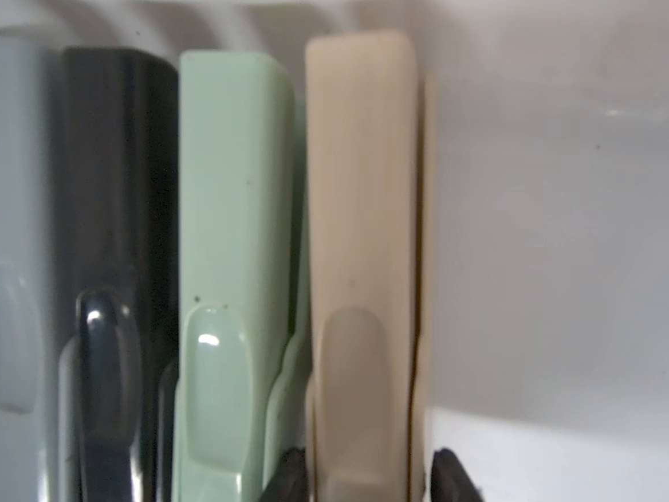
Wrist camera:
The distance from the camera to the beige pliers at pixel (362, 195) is 0.070 m.
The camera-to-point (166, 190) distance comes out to 0.088 m.
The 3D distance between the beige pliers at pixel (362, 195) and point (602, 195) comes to 0.065 m.
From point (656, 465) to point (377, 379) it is 0.086 m.
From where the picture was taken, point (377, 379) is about 0.075 m away.
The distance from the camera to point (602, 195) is 0.091 m.
